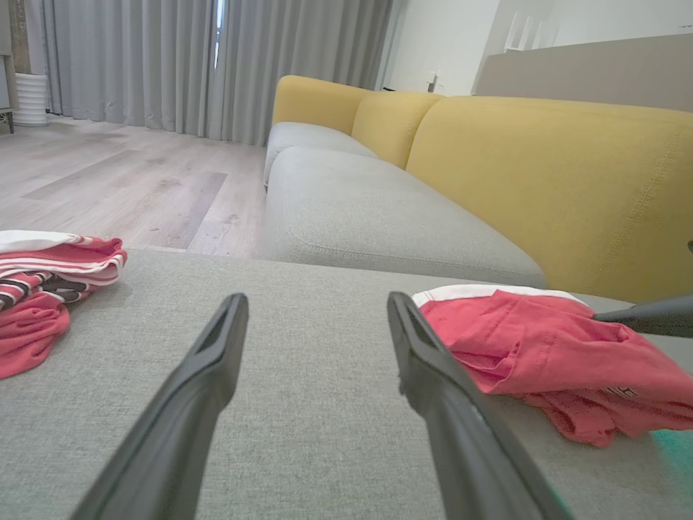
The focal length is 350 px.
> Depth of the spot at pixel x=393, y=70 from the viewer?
3.029 m
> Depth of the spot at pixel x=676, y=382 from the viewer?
0.227 m
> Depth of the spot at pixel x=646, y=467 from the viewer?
0.244 m
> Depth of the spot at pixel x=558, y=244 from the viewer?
0.796 m
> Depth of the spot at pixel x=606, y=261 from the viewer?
0.710 m
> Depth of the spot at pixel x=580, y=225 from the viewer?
0.754 m
